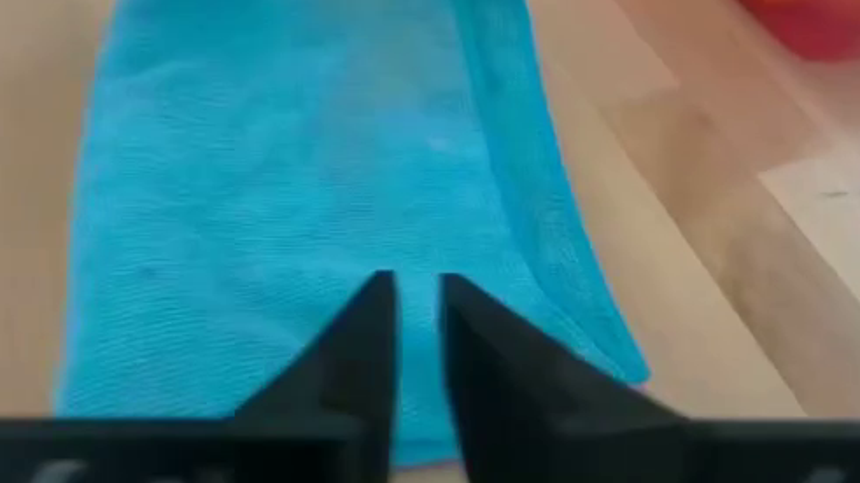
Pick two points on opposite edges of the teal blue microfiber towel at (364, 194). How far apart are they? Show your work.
Physical span ≈ 16.6 cm
Opposite edges: (79, 168), (578, 214)
Apparent span = √((578 - 79)² + (214 - 168)²) = 501 px
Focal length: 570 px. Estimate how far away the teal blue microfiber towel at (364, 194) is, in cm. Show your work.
Depth = focal length × physical span / apparent span = 570 × 16.6 / 501 = 18.9 cm
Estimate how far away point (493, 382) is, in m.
0.082
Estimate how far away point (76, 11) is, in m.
0.235
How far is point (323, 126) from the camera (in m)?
0.202
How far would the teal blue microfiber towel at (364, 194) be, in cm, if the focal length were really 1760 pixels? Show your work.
Depth = focal length × physical span / apparent span = 1760 × 16.6 / 501 = 58.3 cm
